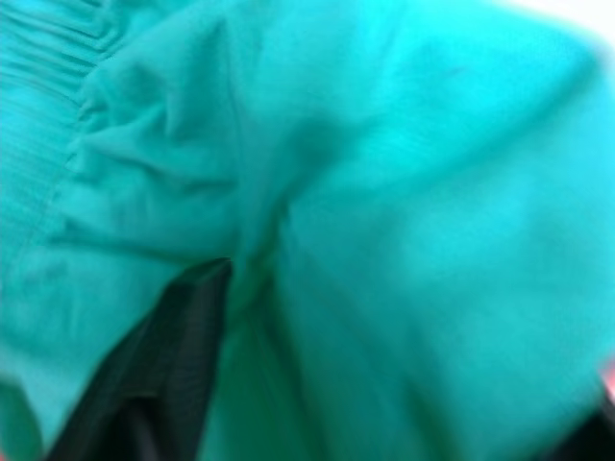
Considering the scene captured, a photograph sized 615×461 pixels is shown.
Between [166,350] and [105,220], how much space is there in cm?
4.8

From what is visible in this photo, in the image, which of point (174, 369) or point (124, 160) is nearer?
point (174, 369)

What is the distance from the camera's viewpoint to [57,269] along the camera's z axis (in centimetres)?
9.8

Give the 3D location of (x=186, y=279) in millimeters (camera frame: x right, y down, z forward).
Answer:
(-26, 11, 81)

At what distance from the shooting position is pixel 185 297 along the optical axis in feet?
0.25

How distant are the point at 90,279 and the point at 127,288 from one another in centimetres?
1.0

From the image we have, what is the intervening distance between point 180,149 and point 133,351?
0.05m

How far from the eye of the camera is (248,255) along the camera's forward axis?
0.310 feet

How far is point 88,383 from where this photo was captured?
65 mm

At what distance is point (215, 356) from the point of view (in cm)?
8.2

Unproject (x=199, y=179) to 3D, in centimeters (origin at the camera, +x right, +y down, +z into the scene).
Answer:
(-2.7, -1.2, 9.4)

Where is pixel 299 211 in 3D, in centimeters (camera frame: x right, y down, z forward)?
(-0.2, -0.4, 8.6)

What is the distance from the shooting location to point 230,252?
0.10 m

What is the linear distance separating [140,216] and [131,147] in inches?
0.74

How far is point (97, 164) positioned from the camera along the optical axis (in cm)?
10.1

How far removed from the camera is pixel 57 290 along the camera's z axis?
9.7 cm

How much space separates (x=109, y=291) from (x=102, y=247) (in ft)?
0.04

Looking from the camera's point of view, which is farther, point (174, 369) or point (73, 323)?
point (73, 323)

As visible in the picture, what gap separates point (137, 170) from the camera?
9.8 cm
